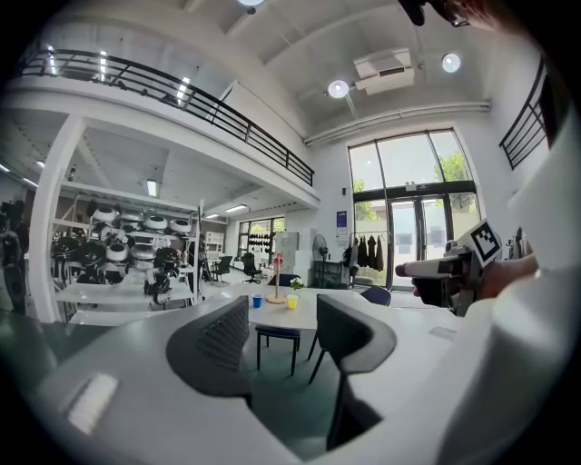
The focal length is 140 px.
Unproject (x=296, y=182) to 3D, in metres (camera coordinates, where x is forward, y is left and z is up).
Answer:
(3.294, -0.260, 1.162)

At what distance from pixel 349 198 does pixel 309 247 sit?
1.88 m

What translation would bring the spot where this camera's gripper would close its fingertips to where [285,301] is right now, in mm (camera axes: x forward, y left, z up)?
(815, 11, -482)

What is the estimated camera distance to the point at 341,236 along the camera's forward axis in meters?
3.75

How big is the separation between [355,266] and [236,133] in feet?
13.72

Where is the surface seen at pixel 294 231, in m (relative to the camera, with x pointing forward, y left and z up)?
(4.770, -0.302, -0.087)

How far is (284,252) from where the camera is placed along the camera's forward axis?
4.37 metres

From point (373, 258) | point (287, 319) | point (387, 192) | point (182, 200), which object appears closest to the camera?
point (287, 319)

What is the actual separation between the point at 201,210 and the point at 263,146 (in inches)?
80.79

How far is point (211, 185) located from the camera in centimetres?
335.5

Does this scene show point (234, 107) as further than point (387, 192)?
No

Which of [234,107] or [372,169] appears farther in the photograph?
[372,169]

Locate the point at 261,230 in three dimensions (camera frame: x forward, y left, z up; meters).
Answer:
(6.078, 1.082, -0.071)

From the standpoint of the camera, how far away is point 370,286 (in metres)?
3.31

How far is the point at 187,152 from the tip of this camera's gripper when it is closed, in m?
2.36

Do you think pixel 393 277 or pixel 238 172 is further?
pixel 393 277

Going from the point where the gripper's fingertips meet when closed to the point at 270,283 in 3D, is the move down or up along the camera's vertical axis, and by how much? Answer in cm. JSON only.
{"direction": "down", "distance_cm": 53.1}

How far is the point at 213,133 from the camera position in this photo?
1663 millimetres

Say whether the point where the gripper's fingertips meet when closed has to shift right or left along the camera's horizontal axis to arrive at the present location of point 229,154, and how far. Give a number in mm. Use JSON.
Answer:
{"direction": "left", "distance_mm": 932}

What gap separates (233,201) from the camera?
4.12 m

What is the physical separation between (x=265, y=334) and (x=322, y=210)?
3829 millimetres

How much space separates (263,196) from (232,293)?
3.61 meters

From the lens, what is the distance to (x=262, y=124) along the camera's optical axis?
302.7cm

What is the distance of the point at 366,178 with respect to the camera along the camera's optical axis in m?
3.69

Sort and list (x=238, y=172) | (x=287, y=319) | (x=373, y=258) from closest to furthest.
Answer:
(x=287, y=319), (x=238, y=172), (x=373, y=258)

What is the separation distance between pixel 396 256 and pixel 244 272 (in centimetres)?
467.4

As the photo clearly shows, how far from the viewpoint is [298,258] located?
3.96 metres
